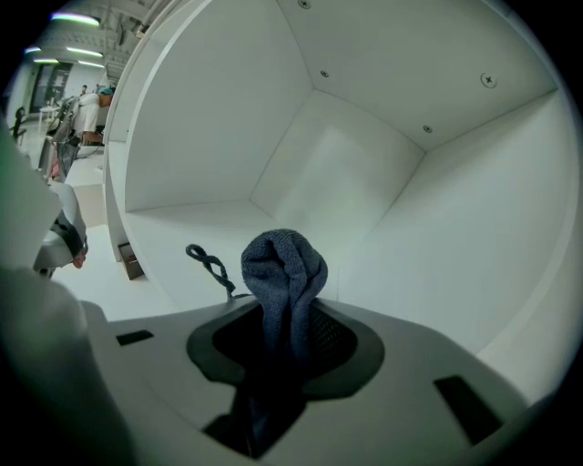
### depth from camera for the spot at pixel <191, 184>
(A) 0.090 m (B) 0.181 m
(B) 0.181 m

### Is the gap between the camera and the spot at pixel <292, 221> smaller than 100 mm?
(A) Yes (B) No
(B) No

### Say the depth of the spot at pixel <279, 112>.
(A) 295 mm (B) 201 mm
(B) 201 mm

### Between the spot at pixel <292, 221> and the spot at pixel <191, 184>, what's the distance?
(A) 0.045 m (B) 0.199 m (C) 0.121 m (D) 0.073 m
(B) 0.199 m

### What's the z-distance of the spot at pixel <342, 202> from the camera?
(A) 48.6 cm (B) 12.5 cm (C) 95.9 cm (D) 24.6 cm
(D) 24.6 cm

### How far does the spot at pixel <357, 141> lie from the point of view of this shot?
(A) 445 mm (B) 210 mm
(B) 210 mm

